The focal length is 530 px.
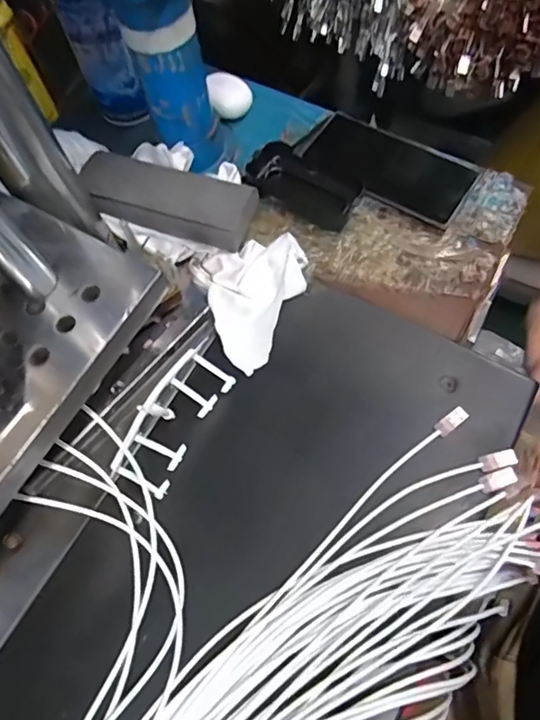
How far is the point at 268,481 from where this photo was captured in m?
0.412

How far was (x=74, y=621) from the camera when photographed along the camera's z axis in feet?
1.252

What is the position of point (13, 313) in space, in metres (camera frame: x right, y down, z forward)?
(-0.161, -0.029, 0.340)

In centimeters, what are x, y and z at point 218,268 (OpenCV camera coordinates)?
(-4.5, -8.1, 46.9)

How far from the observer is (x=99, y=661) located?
14.55 inches

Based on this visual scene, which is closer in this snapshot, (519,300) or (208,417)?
(208,417)

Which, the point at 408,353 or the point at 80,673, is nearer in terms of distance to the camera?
the point at 80,673

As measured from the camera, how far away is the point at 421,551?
37.7 cm

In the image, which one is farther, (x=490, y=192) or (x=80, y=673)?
(x=490, y=192)

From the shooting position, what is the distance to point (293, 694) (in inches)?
13.64

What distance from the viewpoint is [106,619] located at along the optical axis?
0.379 m

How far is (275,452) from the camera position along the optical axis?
16.54 inches

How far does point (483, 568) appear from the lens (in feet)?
1.232

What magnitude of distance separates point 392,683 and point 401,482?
0.133m

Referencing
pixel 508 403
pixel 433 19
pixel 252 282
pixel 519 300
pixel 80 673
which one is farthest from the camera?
pixel 519 300

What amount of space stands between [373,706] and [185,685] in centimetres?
12.5

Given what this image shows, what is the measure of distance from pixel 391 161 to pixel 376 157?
0.046ft

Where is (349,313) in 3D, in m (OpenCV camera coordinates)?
(0.069, -0.040, 0.459)

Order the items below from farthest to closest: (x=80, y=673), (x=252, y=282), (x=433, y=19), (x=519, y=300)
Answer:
(x=519, y=300)
(x=433, y=19)
(x=252, y=282)
(x=80, y=673)

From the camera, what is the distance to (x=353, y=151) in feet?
1.648

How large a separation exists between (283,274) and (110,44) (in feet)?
0.860

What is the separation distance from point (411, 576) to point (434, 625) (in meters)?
0.035

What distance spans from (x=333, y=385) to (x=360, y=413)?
32 mm
